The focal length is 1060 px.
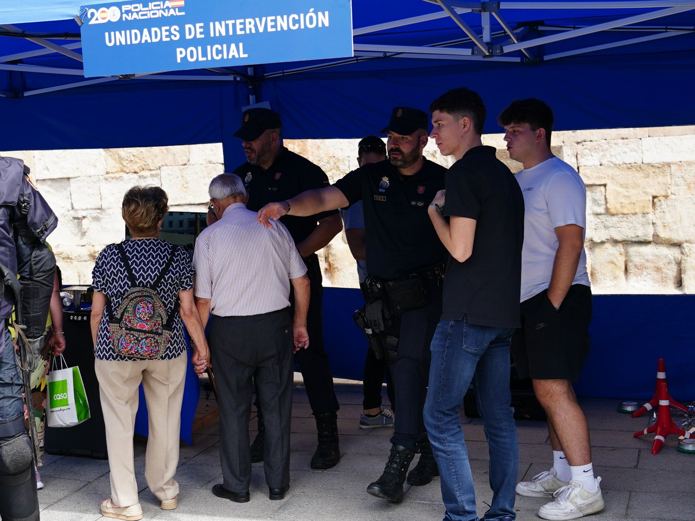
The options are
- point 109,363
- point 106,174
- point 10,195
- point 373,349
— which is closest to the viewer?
point 10,195

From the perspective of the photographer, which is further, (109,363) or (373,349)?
(373,349)

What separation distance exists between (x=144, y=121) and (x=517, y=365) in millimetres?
3575

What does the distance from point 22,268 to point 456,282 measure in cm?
177

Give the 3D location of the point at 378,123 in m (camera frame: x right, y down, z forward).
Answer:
(0.22, -1.00, 7.80)

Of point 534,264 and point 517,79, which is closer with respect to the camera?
point 534,264

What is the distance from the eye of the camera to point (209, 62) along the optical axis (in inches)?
159

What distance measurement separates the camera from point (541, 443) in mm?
6567

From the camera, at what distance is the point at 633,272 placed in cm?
782

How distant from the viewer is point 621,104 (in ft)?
23.7

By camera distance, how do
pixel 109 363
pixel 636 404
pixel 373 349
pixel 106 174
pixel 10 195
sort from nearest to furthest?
1. pixel 10 195
2. pixel 109 363
3. pixel 373 349
4. pixel 636 404
5. pixel 106 174

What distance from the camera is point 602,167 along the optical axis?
29.8 feet

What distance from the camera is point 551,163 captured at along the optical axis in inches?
199

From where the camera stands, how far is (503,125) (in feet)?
17.0

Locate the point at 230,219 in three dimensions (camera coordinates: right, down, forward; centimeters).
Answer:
(-57, -20, 508)

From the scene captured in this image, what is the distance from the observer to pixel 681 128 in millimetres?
7321

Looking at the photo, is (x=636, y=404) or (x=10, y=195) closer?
(x=10, y=195)

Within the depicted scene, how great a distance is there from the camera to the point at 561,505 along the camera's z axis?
5.07 metres

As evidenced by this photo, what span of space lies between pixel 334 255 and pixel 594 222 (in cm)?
224

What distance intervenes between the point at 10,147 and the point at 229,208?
4.00 meters

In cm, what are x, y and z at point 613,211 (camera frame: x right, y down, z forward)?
(220, -41, 904)

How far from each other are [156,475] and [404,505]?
124cm

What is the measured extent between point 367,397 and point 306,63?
2561 mm
